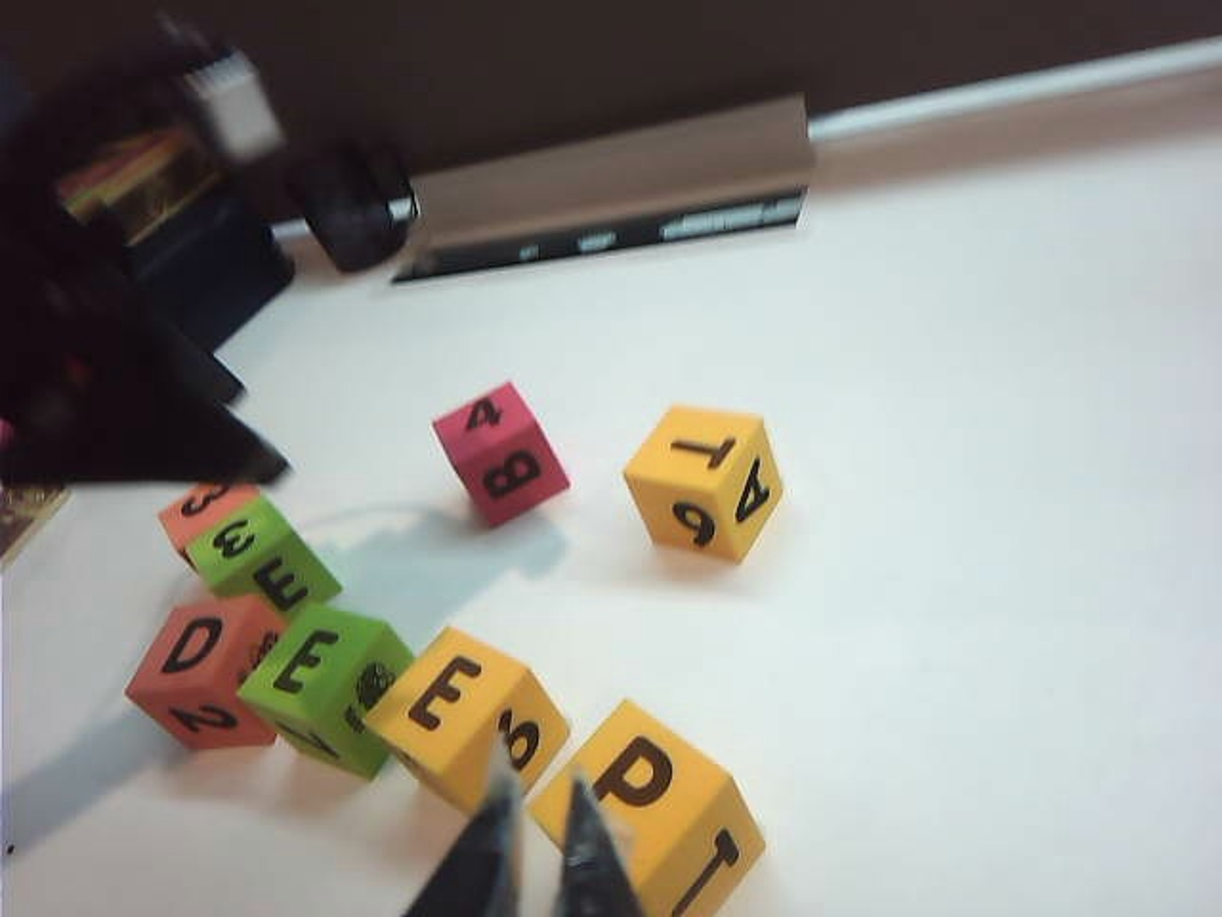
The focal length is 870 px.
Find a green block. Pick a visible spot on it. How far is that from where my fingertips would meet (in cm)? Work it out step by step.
Where the fingertips would meet: at (540, 793), depth ≈ 9.6 cm
Green block: at (337, 660), depth ≈ 37.1 cm
Forward = object depth - fingertip depth = 37.1 - 9.6 = 27.5 cm
Right of the fingertips ≈ -11.3 cm
Down from the fingertips ≈ 5.0 cm
Distance = √(forward² + right² + down²) = √(27.5² + (-11.3)² + 5.0²) = 30.1 cm
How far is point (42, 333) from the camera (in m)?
0.213
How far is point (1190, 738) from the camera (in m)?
0.285
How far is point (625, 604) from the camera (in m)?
0.408
